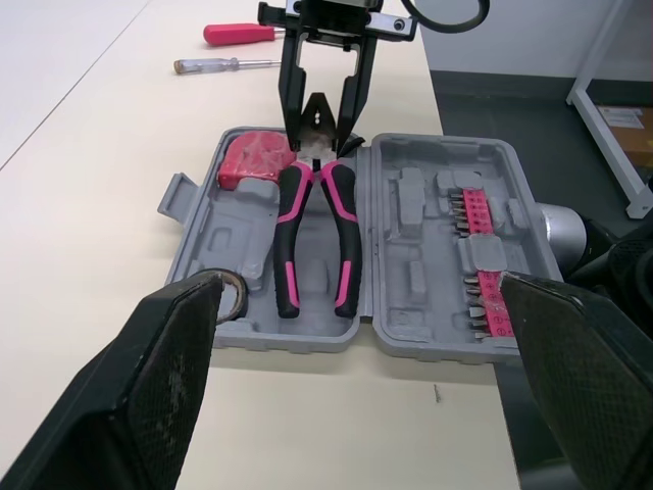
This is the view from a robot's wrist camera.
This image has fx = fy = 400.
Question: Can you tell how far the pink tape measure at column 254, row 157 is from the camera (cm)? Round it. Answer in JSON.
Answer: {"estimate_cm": 32}

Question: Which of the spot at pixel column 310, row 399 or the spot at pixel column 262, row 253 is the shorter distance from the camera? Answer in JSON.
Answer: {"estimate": "spot at pixel column 310, row 399"}

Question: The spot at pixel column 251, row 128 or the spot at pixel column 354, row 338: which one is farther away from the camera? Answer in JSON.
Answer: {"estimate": "spot at pixel column 251, row 128"}

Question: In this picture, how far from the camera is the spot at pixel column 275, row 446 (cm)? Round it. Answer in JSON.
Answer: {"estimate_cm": 21}

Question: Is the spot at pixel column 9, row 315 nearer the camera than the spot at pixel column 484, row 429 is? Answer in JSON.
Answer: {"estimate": false}

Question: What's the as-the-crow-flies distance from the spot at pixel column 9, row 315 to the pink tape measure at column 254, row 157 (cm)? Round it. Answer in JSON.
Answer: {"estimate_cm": 20}

